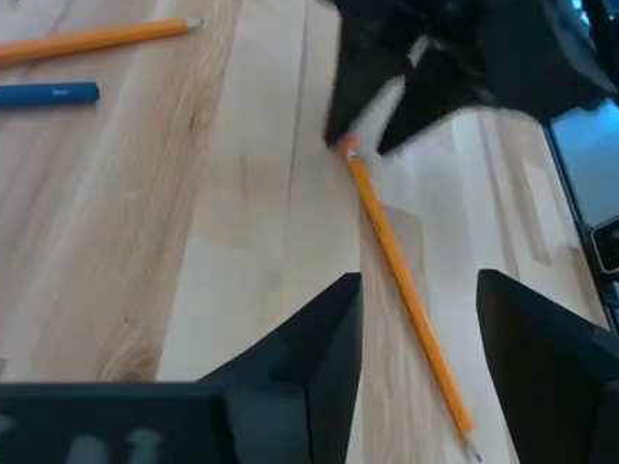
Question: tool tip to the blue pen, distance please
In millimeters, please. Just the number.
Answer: 177

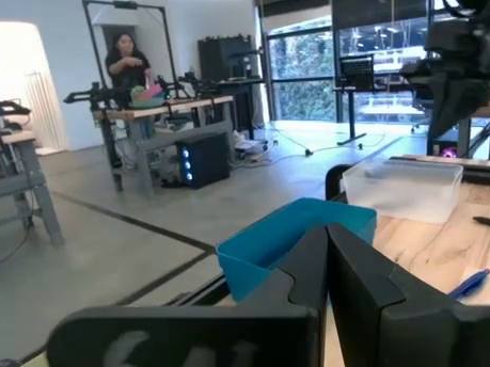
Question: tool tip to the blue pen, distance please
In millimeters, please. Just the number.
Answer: 353

